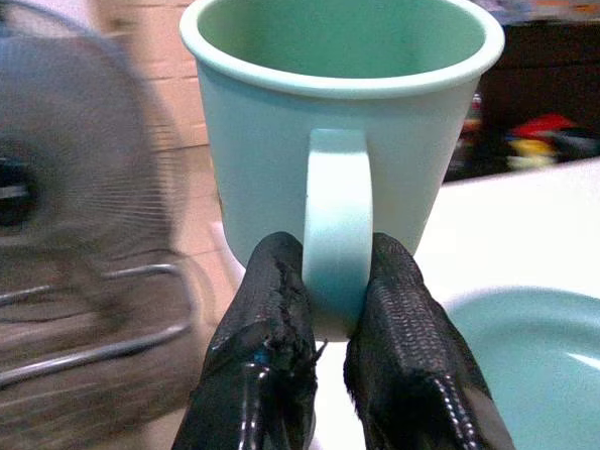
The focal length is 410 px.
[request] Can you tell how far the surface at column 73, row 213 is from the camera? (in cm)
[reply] ~57.7 cm.
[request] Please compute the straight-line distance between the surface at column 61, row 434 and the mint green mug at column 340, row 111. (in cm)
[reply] ~74.9 cm.
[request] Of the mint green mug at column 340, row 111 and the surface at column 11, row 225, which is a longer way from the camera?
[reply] The surface at column 11, row 225.
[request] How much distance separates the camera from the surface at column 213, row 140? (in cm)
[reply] ~12.2 cm.
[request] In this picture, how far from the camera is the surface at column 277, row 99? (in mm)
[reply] ~88 mm.
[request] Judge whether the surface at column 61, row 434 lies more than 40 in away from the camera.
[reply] No.
